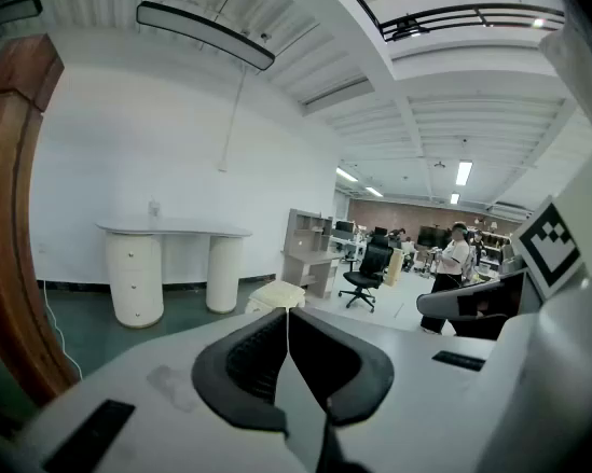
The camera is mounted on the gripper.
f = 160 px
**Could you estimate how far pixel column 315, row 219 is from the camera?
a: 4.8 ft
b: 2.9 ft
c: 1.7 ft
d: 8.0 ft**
d

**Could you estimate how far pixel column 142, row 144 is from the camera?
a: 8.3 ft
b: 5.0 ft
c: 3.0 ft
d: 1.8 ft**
c

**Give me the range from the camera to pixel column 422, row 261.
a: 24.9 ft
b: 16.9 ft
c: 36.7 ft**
b

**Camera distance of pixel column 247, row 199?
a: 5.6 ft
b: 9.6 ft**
a

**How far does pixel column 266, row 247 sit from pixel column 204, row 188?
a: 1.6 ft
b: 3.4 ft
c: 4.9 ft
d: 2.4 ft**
b

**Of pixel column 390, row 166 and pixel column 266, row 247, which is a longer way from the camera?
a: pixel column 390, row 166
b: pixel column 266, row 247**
a

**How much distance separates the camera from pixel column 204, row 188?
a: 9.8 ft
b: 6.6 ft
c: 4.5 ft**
c

